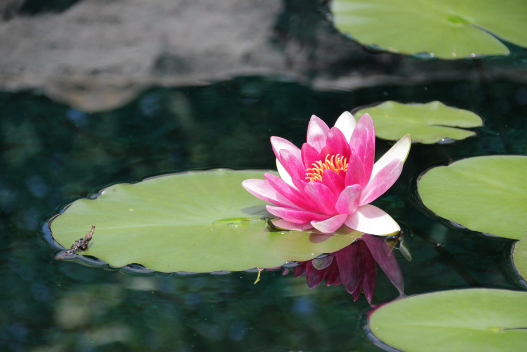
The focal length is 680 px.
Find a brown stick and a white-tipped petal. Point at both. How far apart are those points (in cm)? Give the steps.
Brown stick: pixel (77, 245), depth ≈ 46.3 cm
White-tipped petal: pixel (372, 221), depth ≈ 46.9 cm
Gap across the image ≈ 20.2 cm
Depth gap = 46.9 − 46.3 = 0.6 cm
Total distance = √(gap across the image² + depth gap²) = √(20.2² + 0.6²) = 20.2 cm
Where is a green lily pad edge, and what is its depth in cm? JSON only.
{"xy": [188, 226], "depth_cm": 47.7}
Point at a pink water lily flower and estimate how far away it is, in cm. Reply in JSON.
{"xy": [332, 178], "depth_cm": 45.6}
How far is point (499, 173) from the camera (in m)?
0.514
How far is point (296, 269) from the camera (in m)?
0.463
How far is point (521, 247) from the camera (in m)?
0.451
